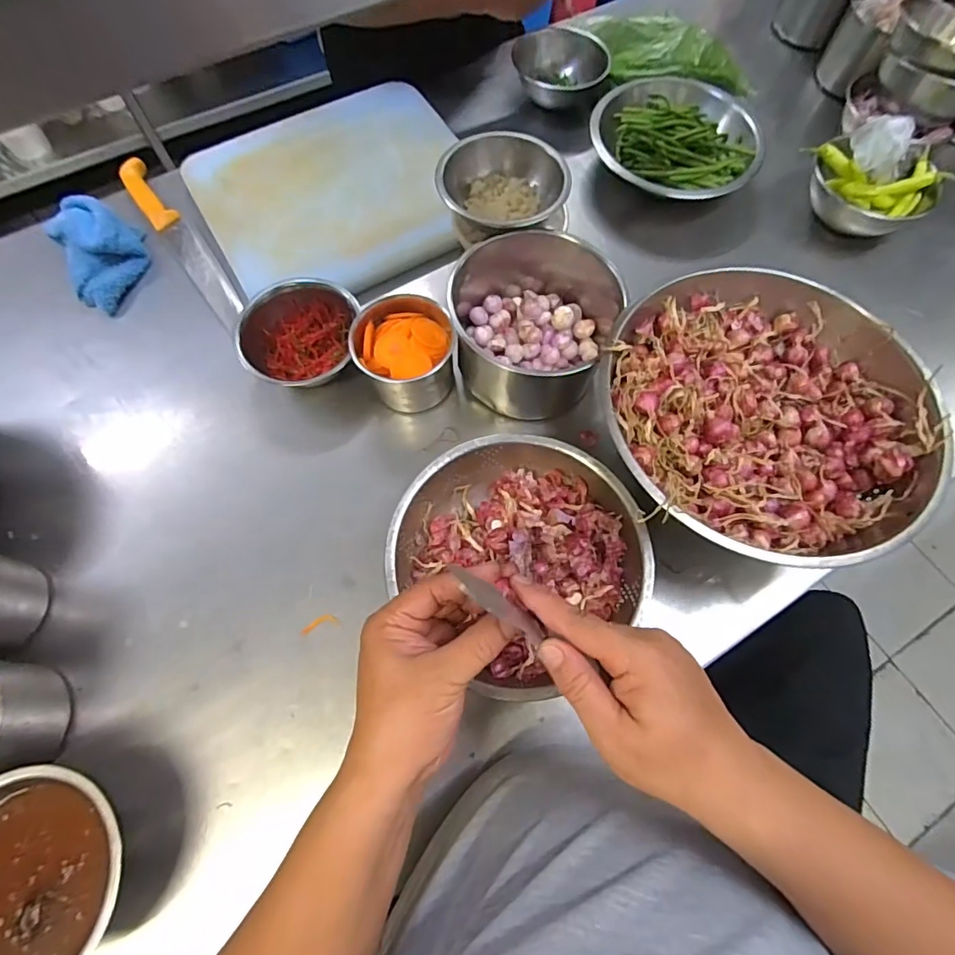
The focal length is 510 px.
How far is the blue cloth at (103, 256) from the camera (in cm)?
71.5
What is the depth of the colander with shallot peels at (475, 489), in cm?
53.1
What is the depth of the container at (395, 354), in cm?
62.8
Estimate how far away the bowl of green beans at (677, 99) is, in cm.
77.7
